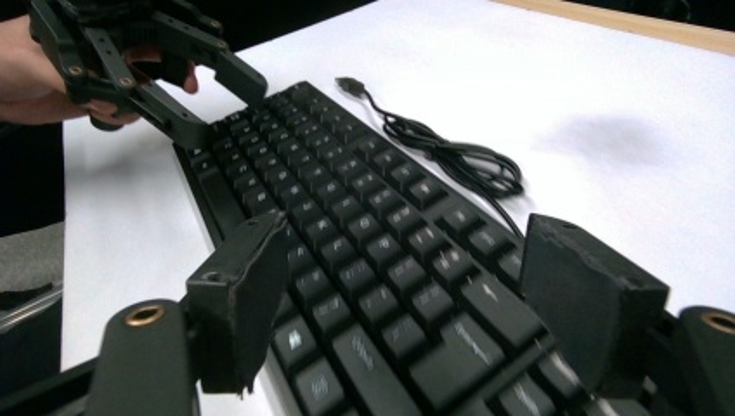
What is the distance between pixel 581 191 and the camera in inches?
8.69

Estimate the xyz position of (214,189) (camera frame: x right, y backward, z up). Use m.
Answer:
(-0.102, -0.252, 0.012)

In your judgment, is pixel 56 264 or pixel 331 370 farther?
pixel 56 264

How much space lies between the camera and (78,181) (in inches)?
12.50

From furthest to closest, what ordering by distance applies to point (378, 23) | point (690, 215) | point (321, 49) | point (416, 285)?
1. point (378, 23)
2. point (321, 49)
3. point (690, 215)
4. point (416, 285)

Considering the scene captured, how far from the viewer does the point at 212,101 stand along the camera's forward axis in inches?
15.05

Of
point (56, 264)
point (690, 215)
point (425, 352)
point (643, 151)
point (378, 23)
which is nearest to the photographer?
point (425, 352)

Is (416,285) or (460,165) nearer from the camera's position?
(416,285)

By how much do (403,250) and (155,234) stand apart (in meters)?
0.175

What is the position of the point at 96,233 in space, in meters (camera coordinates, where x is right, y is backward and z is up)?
(-0.192, -0.265, -0.018)

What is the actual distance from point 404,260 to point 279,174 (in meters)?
0.111

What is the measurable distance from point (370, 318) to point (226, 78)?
8.12 inches

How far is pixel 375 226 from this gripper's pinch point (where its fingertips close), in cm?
8.6

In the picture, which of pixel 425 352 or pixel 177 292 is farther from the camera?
pixel 177 292

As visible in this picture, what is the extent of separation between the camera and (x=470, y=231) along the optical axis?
0.612 ft

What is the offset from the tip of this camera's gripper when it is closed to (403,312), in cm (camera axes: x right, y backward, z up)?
(0.7, -5.1, -3.9)

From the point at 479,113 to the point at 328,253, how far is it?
17.8 centimetres

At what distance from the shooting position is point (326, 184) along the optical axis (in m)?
0.229

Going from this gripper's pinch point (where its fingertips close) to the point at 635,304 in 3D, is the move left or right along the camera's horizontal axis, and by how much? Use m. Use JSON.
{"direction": "right", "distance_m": 0.035}

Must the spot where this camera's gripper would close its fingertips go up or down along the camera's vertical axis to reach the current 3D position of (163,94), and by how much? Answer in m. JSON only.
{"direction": "up", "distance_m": 0.073}

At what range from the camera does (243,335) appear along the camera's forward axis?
2.69 inches

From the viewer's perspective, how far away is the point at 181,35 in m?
0.253

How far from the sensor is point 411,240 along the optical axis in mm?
187

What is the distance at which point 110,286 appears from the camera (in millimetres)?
227

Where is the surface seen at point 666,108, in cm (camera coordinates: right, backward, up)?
(21.2, -26.4, 7.1)

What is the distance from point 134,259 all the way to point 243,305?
21.5 centimetres

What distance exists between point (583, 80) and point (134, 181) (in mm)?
375
